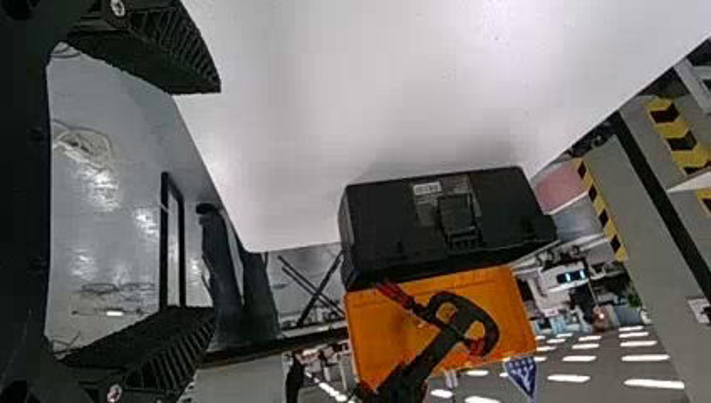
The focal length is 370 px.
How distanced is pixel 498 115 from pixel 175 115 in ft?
4.521

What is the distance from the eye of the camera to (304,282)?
4.088 metres

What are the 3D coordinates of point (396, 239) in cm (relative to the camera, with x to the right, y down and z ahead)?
(6.4, 6.1, 56.6)

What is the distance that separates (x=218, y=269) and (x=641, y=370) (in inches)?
288.63

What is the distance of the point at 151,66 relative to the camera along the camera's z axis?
162 mm

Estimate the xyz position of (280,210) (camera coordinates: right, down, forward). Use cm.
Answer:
(-13.3, 1.9, 64.8)

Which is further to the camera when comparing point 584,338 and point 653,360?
point 584,338

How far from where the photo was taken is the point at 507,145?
1.913 ft

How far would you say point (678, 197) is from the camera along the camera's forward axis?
2.066 meters

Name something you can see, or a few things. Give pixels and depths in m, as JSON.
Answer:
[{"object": "latch", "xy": [458, 215], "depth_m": 0.586}]

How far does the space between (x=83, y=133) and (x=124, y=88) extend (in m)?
0.345

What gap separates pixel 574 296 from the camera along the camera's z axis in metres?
7.821

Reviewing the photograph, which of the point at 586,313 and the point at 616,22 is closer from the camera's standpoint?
the point at 616,22

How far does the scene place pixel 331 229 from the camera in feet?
2.599

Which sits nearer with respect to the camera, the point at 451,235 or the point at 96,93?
the point at 451,235

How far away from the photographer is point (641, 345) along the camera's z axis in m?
6.895

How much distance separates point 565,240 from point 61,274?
6907mm

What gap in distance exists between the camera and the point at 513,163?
65.5 cm
